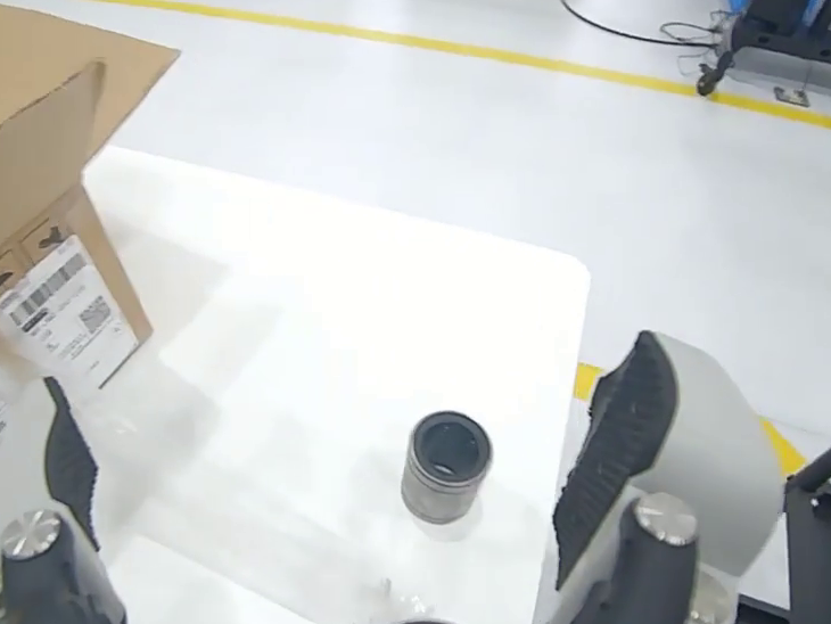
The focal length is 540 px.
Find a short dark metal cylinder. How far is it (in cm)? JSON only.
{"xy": [445, 469], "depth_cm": 33.0}
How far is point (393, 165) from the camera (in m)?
1.734
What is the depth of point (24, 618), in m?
0.069
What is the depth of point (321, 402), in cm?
43.0
